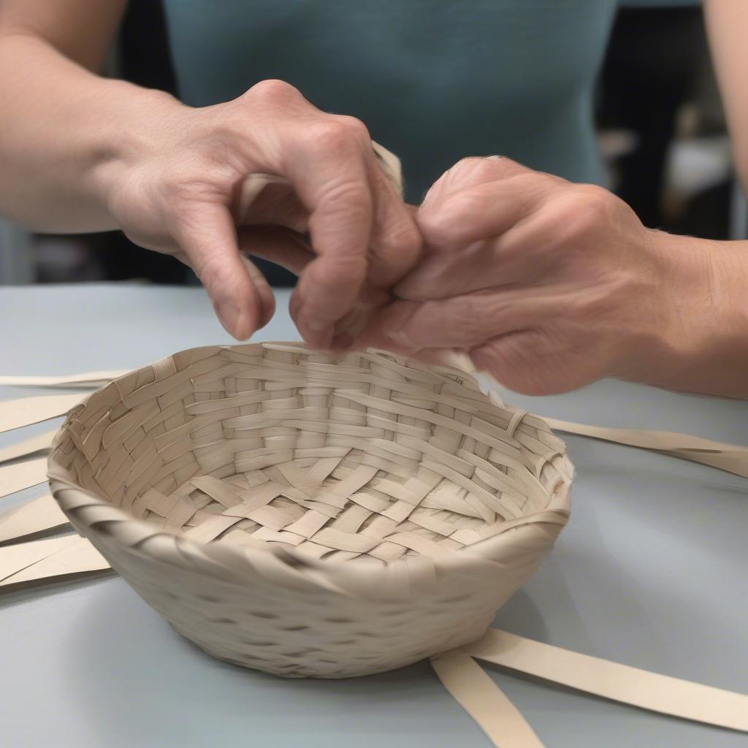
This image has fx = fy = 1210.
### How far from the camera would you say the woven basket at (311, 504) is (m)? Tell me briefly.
0.498 m.

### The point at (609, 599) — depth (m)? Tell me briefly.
Around 0.423 m.

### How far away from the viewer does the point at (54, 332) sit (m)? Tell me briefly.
0.632 m from the camera.

